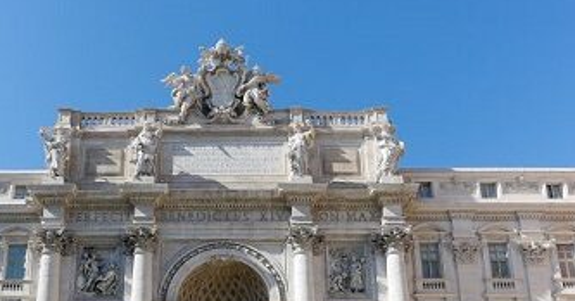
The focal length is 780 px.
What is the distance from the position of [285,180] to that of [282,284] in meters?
4.16

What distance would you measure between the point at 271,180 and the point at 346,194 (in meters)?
3.02

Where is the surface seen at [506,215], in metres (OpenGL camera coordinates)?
(8.86, -2.66, -32.61)

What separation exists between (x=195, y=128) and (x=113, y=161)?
3665mm

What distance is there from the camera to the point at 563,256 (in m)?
32.5

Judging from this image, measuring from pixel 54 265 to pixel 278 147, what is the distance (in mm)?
10156

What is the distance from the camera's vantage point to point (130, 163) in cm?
3143

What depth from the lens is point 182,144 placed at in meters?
32.2

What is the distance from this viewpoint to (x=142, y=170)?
101ft

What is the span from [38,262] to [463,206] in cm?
1720

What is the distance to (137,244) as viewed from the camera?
97.6 feet

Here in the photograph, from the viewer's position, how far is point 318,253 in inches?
1203

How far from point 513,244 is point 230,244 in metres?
11.4

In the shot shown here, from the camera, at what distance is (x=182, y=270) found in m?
29.8

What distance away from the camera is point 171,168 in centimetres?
3159

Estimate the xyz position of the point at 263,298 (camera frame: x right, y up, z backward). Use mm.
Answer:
(-955, -5821, -30646)

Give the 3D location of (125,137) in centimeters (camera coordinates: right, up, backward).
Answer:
(-672, 54, -3205)

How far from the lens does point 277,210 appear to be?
1222 inches
